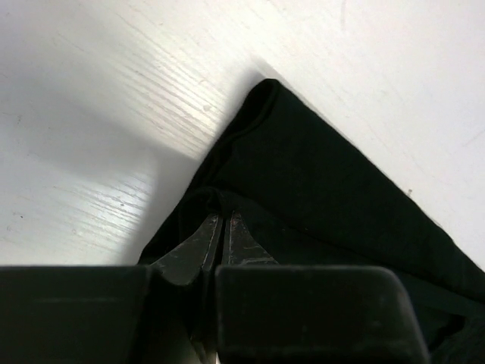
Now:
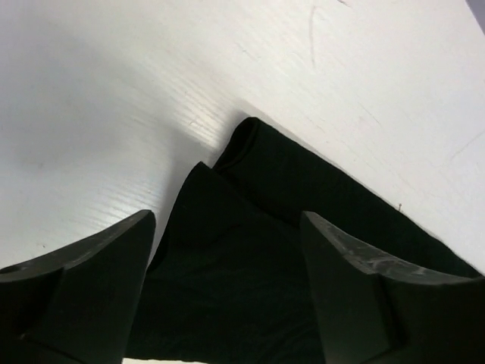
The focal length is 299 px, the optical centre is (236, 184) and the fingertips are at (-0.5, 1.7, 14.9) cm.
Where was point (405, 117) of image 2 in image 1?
[428, 96]
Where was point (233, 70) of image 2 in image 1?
[254, 22]
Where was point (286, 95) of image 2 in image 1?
[310, 58]
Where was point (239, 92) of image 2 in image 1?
[258, 48]
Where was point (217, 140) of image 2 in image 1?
[228, 103]
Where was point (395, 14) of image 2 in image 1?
out of view
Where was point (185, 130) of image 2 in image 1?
[194, 90]
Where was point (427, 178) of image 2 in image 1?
[440, 164]
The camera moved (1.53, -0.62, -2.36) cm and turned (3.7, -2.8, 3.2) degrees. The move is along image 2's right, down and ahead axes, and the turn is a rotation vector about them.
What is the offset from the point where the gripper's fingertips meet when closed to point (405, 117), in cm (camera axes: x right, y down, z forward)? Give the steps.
Match in image 1: (428, 96)
Lens distortion: small
Without the rotation = (428, 96) rotated by (-3.7, 2.8, -3.2) degrees = (441, 103)
Shift in x = 441 - 405 = 36 px
Pixels from centre = 441 - 236 = 205 px
Depth = (focal length * move right - pixels from centre * move ahead) / shift = (299 * 1.53 - 205 * (-2.36)) / 36 = (457.47 - (-483.8)) / 36 = 941.27 / 36 = 26.1 cm
Right of the camera: about 14.9 cm
Down from the camera: about -6.0 cm
From the fingertips = (right, down, depth) - fingertips = (14.9, -6.0, 26.1) - (-0.5, 1.7, 14.9) = (15.4, -7.7, 11.2) cm
Between the fingers? no
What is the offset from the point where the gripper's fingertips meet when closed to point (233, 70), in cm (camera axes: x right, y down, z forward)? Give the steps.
Match in image 1: (254, 22)
Lens distortion: small
Without the rotation = (254, 22) rotated by (-3.7, 2.8, -3.2) degrees = (260, 45)
Shift in x = 260 - 233 = 27 px
Pixels from centre = 260 - 236 = 24 px
Depth = (focal length * move right - pixels from centre * move ahead) / shift = (299 * 1.53 - 24 * (-2.36)) / 27 = (457.47 - (-56.64)) / 27 = 514.11 / 27 = 19.0 cm
Right of the camera = (x - centre x) * depth / focal length = (233 - 236) * 19.0 / 299 = -0.2 cm
Down from the camera = (y - centre y) * depth / focal length = (70 - 184) * 19.0 / 299 = -7.2 cm
From the fingertips = (right, down, depth) - fingertips = (-0.2, -7.2, 19.0) - (-0.5, 1.7, 14.9) = (0.3, -8.9, 4.1) cm
Between the fingers? no
